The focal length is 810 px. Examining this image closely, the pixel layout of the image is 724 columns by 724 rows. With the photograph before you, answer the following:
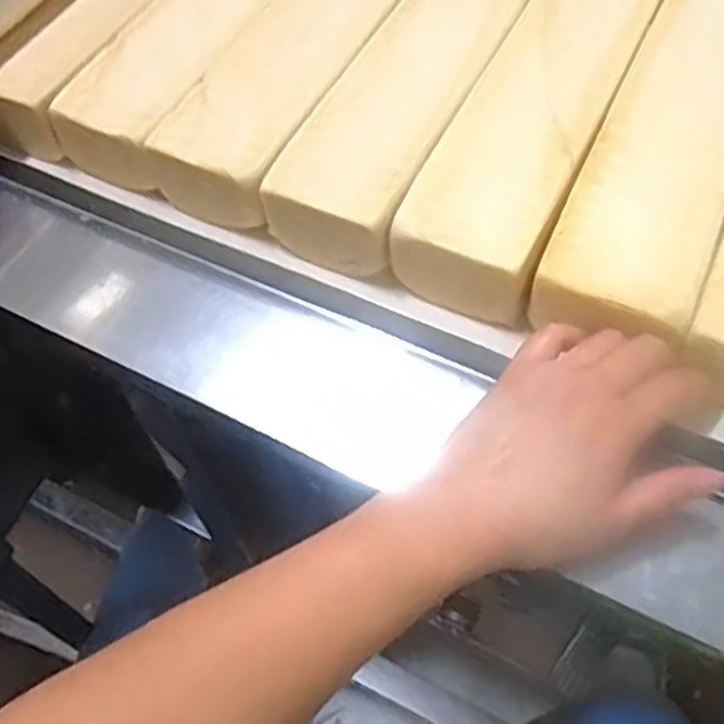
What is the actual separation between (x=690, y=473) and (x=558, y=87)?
236 mm

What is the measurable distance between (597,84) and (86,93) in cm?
30.9

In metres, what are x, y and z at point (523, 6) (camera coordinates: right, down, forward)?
(0.104, -0.228, 0.505)

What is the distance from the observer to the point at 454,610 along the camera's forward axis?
690 millimetres

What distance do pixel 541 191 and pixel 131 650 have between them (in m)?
0.289

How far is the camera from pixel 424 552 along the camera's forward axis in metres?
0.334

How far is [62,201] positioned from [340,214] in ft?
0.637

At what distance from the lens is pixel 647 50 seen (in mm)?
476

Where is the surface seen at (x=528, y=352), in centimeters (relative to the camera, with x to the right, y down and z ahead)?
(8.0, -0.5, 39.1)

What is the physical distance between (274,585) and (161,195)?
0.950 ft

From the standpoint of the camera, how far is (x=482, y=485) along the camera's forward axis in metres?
0.351

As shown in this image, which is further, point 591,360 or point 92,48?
point 92,48

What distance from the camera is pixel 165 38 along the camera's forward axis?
1.675 ft

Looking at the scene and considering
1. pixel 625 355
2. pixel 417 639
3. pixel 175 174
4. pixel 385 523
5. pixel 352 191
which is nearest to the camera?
pixel 385 523

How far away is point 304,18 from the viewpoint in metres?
0.517

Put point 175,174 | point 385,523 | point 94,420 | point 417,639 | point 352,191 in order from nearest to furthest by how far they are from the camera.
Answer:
1. point 385,523
2. point 352,191
3. point 175,174
4. point 94,420
5. point 417,639

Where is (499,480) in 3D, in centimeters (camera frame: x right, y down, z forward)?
(5.9, 5.0, 35.2)

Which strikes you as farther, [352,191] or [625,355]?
[352,191]

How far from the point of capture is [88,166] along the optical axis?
0.528 meters

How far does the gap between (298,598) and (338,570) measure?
19 mm

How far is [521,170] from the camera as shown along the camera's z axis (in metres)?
0.430

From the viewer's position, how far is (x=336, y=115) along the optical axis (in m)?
0.464
